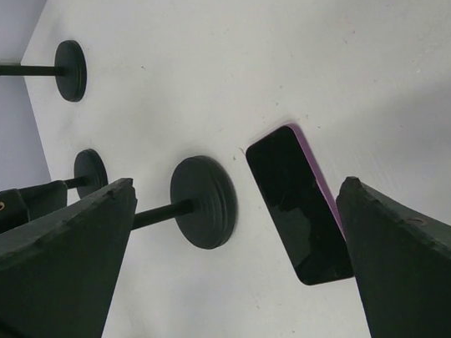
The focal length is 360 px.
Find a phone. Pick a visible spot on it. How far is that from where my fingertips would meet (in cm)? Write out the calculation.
Where the fingertips would meet: pixel (238, 184), depth ≈ 14.9 cm
Phone: pixel (294, 189), depth ≈ 33.5 cm
Ahead = object depth - fingertip depth = 33.5 - 14.9 = 18.6 cm
Right of the fingertips ≈ 5.0 cm
Down from the fingertips ≈ 2.8 cm
Total distance = sqrt(ahead^2 + right^2 + down^2) = sqrt(18.6^2 + 5.0^2 + 2.8^2) = 19.5 cm
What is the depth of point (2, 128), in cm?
85.4
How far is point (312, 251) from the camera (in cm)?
33.1
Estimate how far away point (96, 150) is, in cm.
64.5
